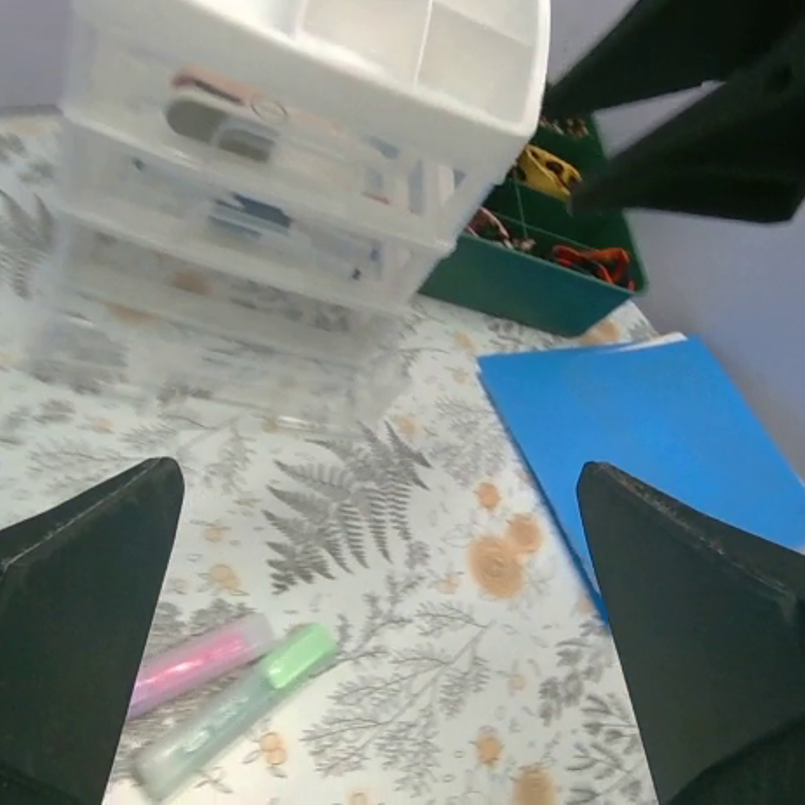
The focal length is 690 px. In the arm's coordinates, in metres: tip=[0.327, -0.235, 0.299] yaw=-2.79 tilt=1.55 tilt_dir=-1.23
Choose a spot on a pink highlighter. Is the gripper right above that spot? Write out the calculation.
Pink highlighter: pixel (230, 647)
Spot straight below the gripper: (162, 733)
Offset right in the picture ≈ 0.025 m
Offset up in the picture ≈ 0.043 m
Picture right, in the arm's axes = (cos(yaw), sin(yaw)) = (cos(-2.79), sin(-2.79)) = (-0.939, -0.344)
Picture up, in the arm's axes = (-sin(yaw), cos(yaw)) = (0.344, -0.939)
Move = offset right × picture right + offset up × picture up = 0.025 × (-0.939, -0.344) + 0.043 × (0.344, -0.939) = (-0.009, -0.049) m
Goal = tip + move = (0.327, -0.235) + (-0.009, -0.049) = (0.318, -0.284) m
Distance to move = √((-0.009)² + (-0.049)²) = 0.050 m
Lined up (within 0.02 m)? 0.050 ≥ 0.02, so no
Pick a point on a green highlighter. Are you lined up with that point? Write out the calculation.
Green highlighter: pixel (304, 656)
Spot straight below the gripper: (162, 733)
Offset right in the picture ≈ 0.067 m
Offset up in the picture ≈ 0.044 m
Picture right, in the arm's axes = (cos(yaw), sin(yaw)) = (cos(-2.79), sin(-2.79)) = (-0.939, -0.344)
Picture up, in the arm's axes = (-sin(yaw), cos(yaw)) = (0.344, -0.939)
Move = offset right × picture right + offset up × picture up = 0.067 × (-0.939, -0.344) + 0.044 × (0.344, -0.939) = (-0.048, -0.064) m
Goal = tip + move = (0.327, -0.235) + (-0.048, -0.064) = (0.279, -0.299) m
Distance to move = √((-0.048)² + (-0.064)²) = 0.080 m
Lined up (within 0.02 m)? 0.080 ≥ 0.02, so no
